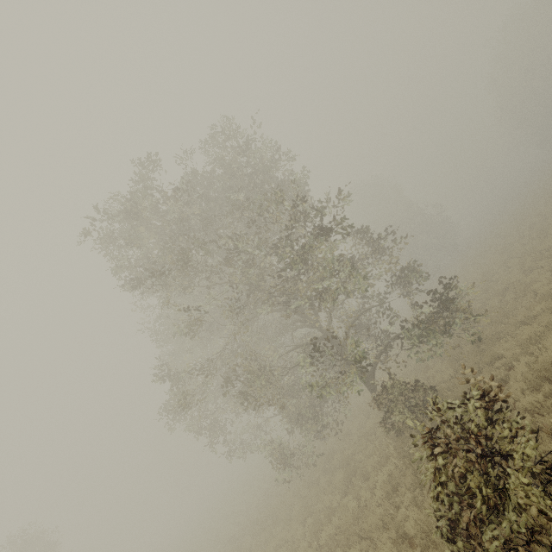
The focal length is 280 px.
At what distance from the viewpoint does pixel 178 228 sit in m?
12.1

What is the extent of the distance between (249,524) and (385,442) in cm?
1376

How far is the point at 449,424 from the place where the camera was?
5445 mm

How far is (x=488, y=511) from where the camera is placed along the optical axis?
4.42 metres

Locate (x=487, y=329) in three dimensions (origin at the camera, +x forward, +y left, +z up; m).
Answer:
(13.27, -10.18, -2.55)

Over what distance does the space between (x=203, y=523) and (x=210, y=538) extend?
413 inches

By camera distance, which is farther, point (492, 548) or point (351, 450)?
point (351, 450)

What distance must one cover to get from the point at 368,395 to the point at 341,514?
34.2ft

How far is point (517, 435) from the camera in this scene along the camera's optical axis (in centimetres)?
454

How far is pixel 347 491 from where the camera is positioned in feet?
39.6

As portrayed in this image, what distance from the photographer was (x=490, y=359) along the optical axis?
423 inches

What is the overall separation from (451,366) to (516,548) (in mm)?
8884

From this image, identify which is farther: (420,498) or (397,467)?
(397,467)

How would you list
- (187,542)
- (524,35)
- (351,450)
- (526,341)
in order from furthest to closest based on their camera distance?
(524,35) > (187,542) > (351,450) > (526,341)

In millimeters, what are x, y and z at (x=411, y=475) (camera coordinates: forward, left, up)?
(8914, -4387, -6449)

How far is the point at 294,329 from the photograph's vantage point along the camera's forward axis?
16.5 meters

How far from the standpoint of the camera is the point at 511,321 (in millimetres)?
11625

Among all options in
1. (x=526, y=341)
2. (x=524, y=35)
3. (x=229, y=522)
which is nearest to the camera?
(x=526, y=341)

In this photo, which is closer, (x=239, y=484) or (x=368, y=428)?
(x=368, y=428)
